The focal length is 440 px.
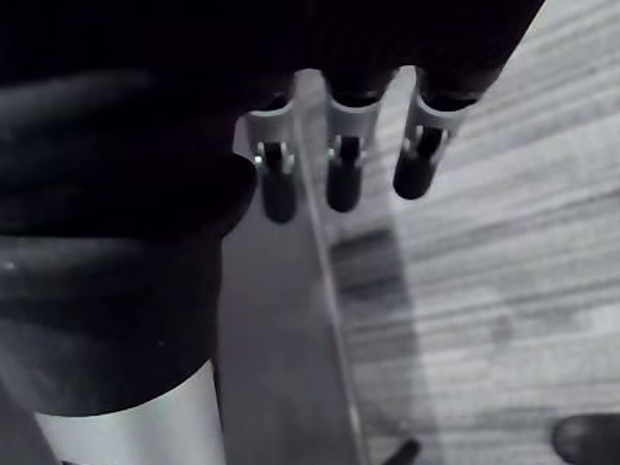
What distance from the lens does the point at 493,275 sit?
1.824 ft

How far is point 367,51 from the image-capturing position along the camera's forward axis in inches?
2.66

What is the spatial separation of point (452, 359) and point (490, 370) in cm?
5.0

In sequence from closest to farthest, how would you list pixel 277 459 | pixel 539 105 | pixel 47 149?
pixel 47 149, pixel 277 459, pixel 539 105

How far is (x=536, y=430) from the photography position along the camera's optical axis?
0.521 m

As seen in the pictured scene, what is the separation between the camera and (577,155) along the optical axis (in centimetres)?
51.4

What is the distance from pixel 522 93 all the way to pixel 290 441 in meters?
0.485

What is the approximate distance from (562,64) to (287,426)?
0.512 m

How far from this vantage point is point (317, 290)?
419mm

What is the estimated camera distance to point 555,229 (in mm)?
522

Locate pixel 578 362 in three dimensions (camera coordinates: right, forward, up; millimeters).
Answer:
(324, 503, -156)

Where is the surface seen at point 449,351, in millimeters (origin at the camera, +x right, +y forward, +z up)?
(192, 581, -162)

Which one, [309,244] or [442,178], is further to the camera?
[442,178]

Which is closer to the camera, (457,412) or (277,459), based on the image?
(277,459)

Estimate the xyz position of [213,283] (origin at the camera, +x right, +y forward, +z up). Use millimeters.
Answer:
(-14, 65, -8)

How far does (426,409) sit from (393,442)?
0.077m

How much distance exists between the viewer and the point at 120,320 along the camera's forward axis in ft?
0.179

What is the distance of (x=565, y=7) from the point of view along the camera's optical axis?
526 millimetres

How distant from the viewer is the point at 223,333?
30.1 cm

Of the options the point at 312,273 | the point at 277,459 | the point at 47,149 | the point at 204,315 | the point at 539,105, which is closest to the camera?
the point at 47,149

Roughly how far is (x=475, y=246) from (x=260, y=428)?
0.385m

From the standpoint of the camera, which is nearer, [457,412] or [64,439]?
[64,439]

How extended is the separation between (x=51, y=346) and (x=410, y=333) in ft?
1.963
